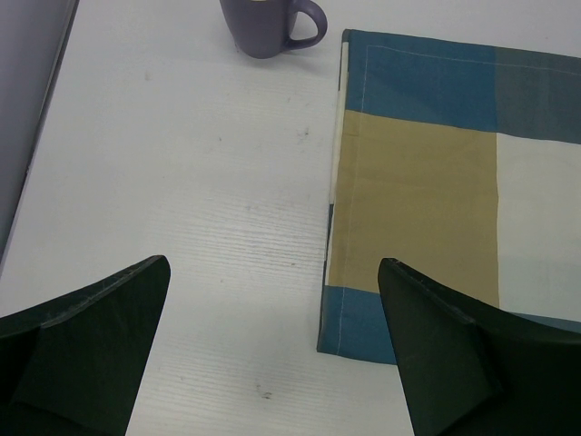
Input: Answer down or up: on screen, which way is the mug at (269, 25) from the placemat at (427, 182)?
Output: up
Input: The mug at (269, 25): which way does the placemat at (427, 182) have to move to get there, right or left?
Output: left
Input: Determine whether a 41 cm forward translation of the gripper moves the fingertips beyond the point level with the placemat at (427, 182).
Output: Yes.
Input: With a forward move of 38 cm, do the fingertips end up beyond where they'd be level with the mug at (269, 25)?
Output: Yes.
